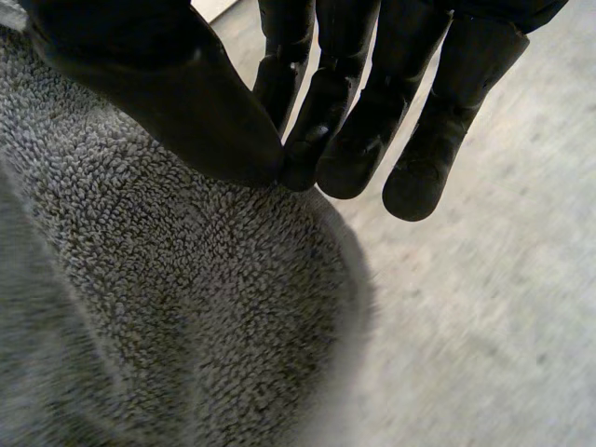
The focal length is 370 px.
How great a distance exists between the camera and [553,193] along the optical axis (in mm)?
609

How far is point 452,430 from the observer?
1.548 ft

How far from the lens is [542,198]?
0.607m

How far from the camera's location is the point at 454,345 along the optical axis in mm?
519

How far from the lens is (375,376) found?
0.512 meters

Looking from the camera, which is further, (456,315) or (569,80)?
(569,80)

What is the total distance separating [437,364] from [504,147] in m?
0.409

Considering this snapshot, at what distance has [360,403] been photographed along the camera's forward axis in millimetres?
498

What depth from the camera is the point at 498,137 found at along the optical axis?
2.208 feet

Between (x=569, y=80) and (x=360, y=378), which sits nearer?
(x=360, y=378)

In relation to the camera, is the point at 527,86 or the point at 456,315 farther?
the point at 527,86

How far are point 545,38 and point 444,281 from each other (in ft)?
1.985

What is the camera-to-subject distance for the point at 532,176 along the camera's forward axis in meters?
0.628

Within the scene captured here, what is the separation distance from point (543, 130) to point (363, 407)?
0.581 meters

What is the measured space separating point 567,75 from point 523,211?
340mm

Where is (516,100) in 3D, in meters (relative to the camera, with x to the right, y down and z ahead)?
(0.431, -0.234, 0.707)

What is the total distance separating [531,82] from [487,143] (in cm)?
18.7

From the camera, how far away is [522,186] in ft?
2.039

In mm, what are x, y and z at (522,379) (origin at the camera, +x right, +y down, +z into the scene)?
(307, 214, 489)

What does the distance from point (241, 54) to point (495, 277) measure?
0.635 metres

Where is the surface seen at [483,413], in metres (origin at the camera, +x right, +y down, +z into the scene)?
(0.248, 0.253, 0.477)
